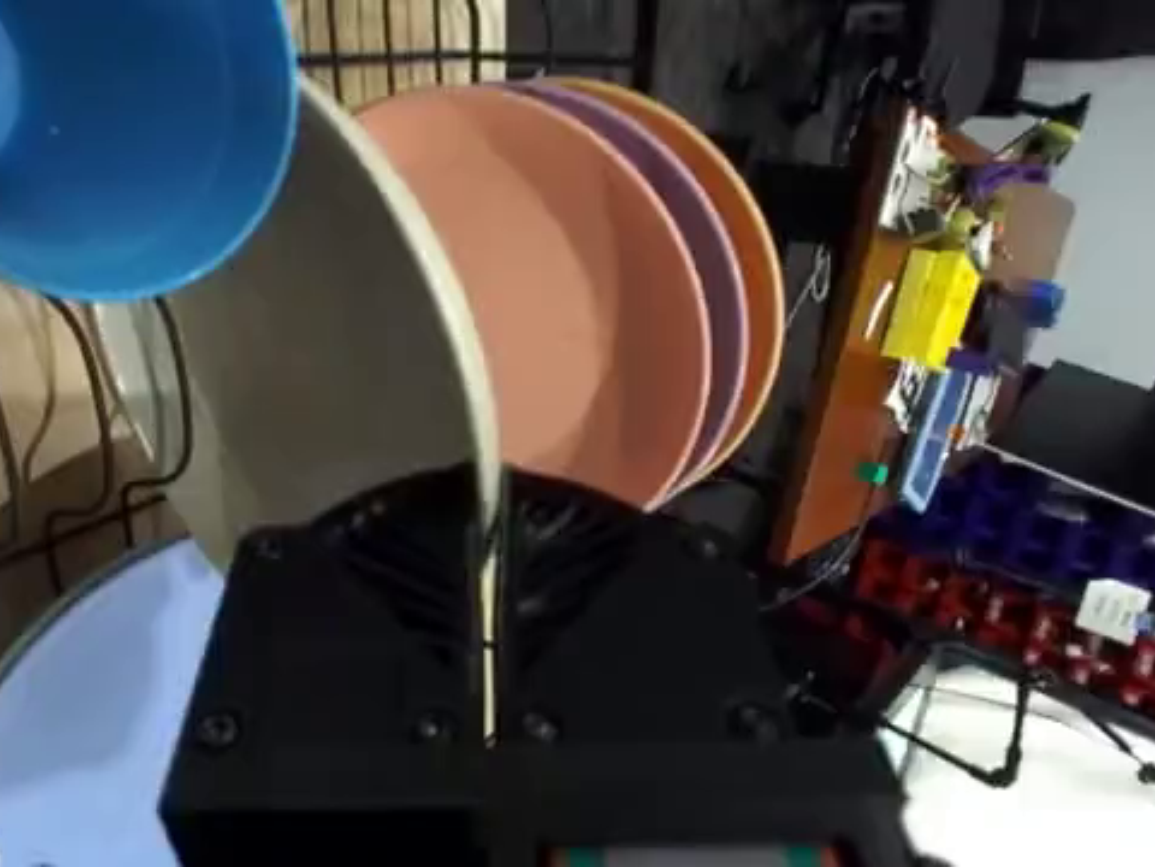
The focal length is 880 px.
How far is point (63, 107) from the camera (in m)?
0.223
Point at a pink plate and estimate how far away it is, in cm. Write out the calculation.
Position in the image: (573, 287)
Edges: (481, 85), (660, 501)
Size in the image = √((660 − 481)² + (501 − 85)²) = 453 px
Real size ≈ 15.2 cm
Distance = focal length × real size / size in the image = 880 × 15.2 / 453 = 29.5 cm
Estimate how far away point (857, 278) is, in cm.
123.0
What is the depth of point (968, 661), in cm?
226.1
